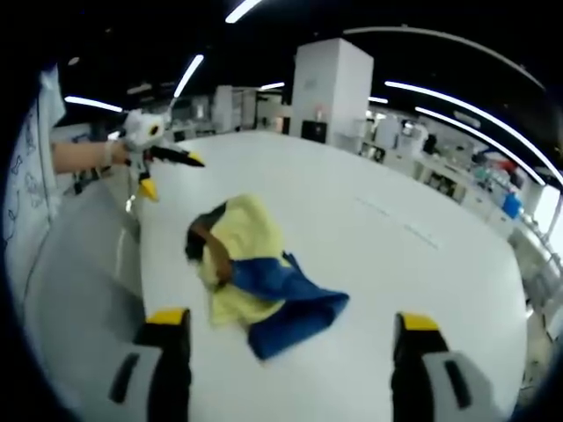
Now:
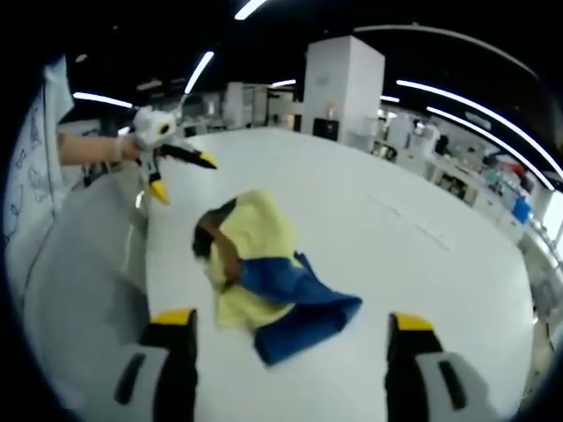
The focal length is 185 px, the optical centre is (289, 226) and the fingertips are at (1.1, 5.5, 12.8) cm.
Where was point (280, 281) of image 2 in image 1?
[269, 280]
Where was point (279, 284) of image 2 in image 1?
[268, 283]
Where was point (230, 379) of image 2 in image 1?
[226, 374]
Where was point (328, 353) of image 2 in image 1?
[318, 348]
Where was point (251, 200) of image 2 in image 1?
[240, 203]
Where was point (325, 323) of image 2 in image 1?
[314, 319]
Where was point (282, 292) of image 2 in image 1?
[272, 290]
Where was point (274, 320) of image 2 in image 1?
[265, 317]
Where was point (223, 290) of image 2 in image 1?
[216, 290]
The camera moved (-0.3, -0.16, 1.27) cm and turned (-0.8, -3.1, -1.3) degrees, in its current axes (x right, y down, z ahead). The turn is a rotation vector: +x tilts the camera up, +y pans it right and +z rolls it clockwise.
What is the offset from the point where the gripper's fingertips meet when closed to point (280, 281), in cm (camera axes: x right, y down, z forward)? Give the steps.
Same point in image 1: (269, 280)
Lens distortion: small
Without the rotation = (269, 280) rotated by (0.8, 3.1, 1.3) degrees = (278, 277)
Disparity in y = 277 - 281 = -4 px, too small to triangulate
Depth ≈ 19.0 cm
Right of the camera ≈ -1.0 cm
Down from the camera ≈ 5.8 cm
Offset = (right, down, depth) - fingertips = (-1.0, 5.8, 19.0) - (1.1, 5.5, 12.8) = (-2.1, 0.3, 6.2) cm
Would closing now pinch that exact spot? no
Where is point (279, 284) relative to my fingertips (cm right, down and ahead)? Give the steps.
Same point in image 1: (268, 283)
Lens distortion: small
Without the rotation = (268, 283) rotated by (0.8, 3.1, 1.3) degrees = (277, 280)
Disparity in y = 280 - 284 = -4 px, too small to triangulate
Depth ≈ 18.8 cm
Right of the camera ≈ -1.0 cm
Down from the camera ≈ 6.1 cm
Offset = (right, down, depth) - fingertips = (-1.0, 6.1, 18.8) - (1.1, 5.5, 12.8) = (-2.1, 0.6, 6.0) cm
Would closing now pinch that exact spot? no
